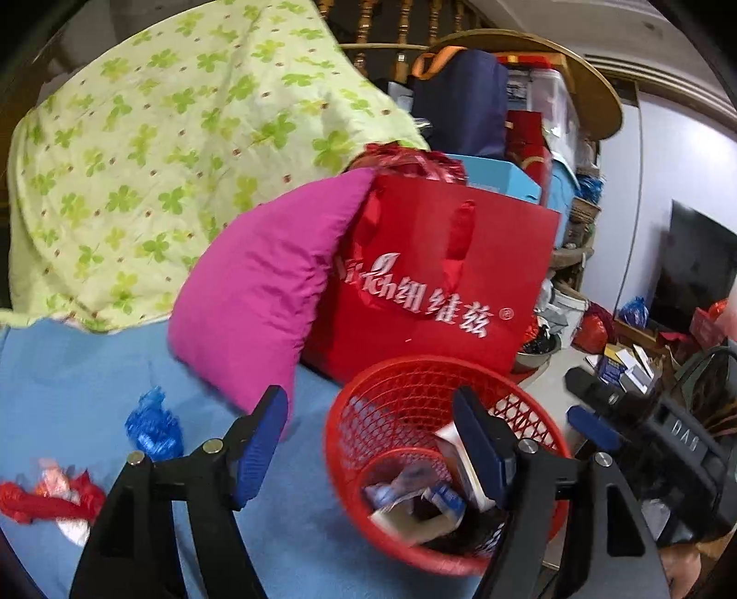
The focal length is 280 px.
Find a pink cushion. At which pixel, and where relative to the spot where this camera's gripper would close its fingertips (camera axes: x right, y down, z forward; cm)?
(267, 286), offset (-12.7, -7.2, 21.2)

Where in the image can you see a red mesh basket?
[391,392]

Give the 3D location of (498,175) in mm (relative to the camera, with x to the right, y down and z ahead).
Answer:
(278, -299, 499)

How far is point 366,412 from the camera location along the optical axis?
29.0cm

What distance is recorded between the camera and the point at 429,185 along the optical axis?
329 mm

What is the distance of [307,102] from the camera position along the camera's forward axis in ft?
1.755

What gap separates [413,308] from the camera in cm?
35.6

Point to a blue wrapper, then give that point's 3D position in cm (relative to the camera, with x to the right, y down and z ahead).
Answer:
(155,425), at (-25.0, 12.8, 24.4)

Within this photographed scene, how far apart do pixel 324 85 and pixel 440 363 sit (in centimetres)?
70.8

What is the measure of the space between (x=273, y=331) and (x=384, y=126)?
535 millimetres

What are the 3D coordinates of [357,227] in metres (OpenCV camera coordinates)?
(-0.013, -0.122, 0.377)

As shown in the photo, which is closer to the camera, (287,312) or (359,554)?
(359,554)

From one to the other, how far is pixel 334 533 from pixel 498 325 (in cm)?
30.0

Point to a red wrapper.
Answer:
(46, 497)

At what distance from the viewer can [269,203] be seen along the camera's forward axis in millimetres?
449

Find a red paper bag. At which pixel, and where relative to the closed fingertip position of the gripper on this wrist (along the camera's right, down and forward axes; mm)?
(437, 286), offset (85, -70, 204)

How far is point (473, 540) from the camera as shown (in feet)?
0.608

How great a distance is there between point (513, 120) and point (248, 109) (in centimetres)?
74.4

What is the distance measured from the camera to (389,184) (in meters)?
0.370

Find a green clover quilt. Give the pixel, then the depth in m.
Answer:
(161, 152), 0.635 m

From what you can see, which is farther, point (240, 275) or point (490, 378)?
point (240, 275)

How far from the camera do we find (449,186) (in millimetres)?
315

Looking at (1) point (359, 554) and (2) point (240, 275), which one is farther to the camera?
(2) point (240, 275)
